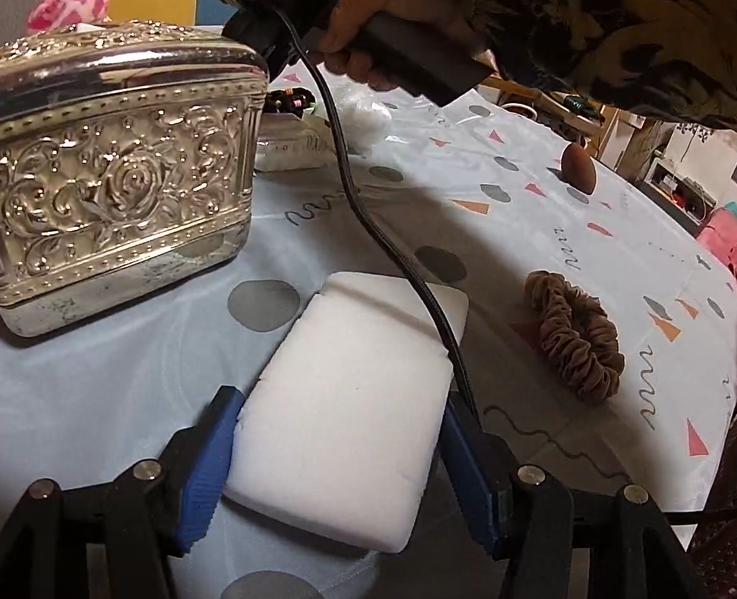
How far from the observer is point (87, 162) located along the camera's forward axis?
0.09 m

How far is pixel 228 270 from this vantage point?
0.17m

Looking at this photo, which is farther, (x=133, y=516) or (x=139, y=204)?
(x=139, y=204)

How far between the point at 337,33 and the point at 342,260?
13.9 cm

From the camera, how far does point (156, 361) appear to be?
12.1 cm

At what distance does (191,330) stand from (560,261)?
23.8cm

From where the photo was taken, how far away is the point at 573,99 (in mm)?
1413

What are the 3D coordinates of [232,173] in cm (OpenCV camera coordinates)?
(-5.3, -5.0, 13.8)

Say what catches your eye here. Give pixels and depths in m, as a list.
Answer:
- white foam block (348, 422): 0.104 m
- patterned tablecloth (106, 410): 0.101 m

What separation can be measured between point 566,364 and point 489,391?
1.71 inches

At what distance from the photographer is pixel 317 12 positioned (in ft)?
0.58

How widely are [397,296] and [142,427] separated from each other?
0.10m

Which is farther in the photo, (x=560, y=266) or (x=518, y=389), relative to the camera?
(x=560, y=266)

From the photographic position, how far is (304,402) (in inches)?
4.26

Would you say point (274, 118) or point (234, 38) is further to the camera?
point (274, 118)

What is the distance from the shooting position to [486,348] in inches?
6.58

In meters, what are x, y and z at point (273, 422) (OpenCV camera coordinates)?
(-0.027, 0.035, 0.103)

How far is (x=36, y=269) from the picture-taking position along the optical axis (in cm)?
9.2
